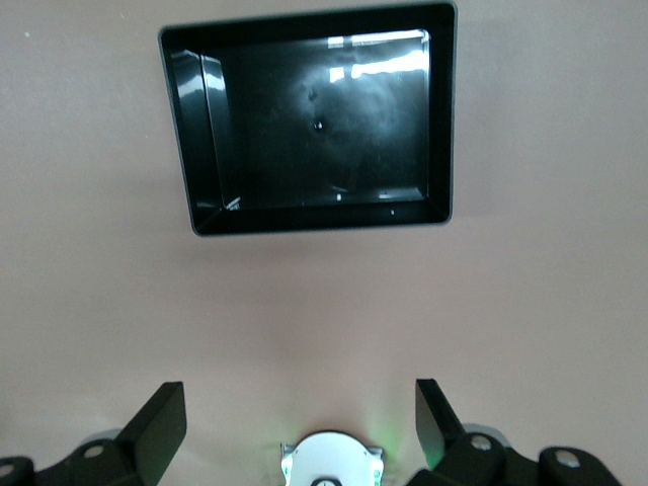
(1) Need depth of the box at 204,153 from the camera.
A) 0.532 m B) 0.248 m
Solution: A
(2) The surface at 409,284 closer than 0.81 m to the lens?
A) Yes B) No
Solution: A
